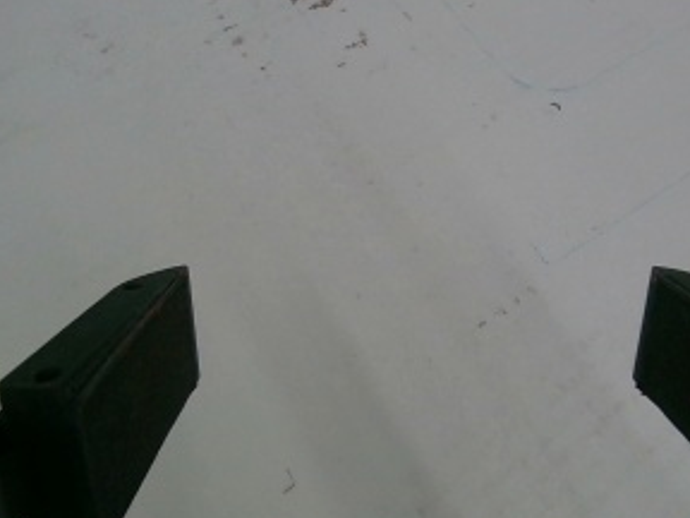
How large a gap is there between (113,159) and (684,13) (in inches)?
13.38

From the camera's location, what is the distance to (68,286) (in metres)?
0.237

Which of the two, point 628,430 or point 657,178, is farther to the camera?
point 657,178

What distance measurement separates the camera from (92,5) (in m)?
0.291

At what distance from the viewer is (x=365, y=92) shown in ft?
0.914

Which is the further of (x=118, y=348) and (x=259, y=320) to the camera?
(x=259, y=320)

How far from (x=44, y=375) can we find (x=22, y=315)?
0.651 feet

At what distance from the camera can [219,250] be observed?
9.65 inches

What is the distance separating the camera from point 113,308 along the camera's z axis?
79 millimetres

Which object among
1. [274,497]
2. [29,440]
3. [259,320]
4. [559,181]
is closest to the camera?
[29,440]

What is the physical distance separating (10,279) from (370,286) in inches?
6.36

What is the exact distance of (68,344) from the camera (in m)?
0.070

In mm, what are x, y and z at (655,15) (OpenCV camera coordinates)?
(188, -148, 307)

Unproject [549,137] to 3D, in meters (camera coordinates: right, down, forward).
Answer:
(0.110, -0.065, 0.273)

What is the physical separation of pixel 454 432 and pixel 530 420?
35 mm

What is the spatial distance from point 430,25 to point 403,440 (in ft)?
0.741

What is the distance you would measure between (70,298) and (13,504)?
191 millimetres

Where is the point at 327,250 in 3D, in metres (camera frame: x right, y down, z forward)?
(-0.008, -0.004, 0.247)

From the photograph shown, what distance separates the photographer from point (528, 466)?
0.216 metres

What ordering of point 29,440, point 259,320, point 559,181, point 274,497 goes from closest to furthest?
point 29,440 < point 274,497 < point 259,320 < point 559,181

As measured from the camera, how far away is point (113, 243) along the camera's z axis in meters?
0.245

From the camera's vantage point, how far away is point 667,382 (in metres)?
0.088

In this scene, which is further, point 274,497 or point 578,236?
point 578,236
